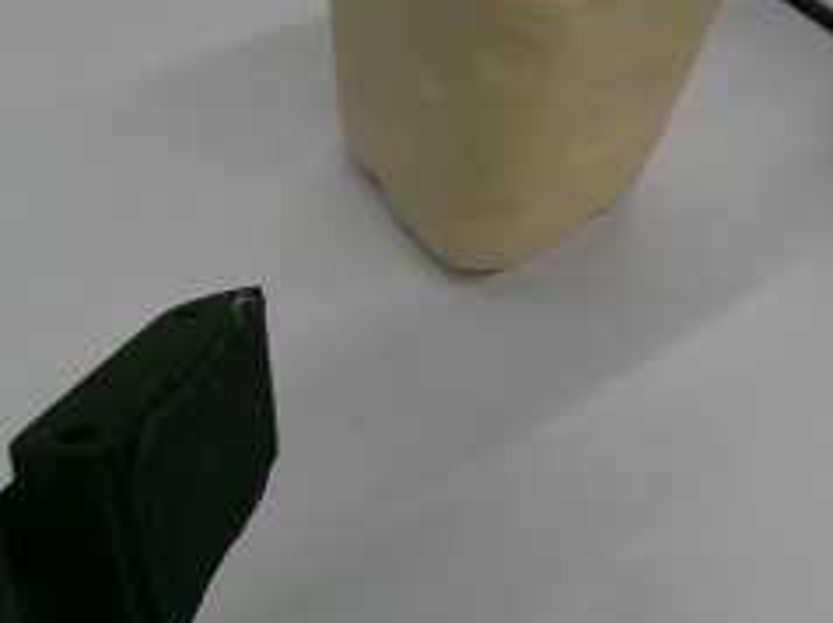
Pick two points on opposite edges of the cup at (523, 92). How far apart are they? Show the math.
Physical size ≈ 10.1 cm
Opposite edges: (337, 92), (680, 92)
Size in the image = 680 - 337 = 343 px
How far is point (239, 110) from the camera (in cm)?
26.5
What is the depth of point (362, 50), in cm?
20.4
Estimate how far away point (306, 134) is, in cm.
26.4
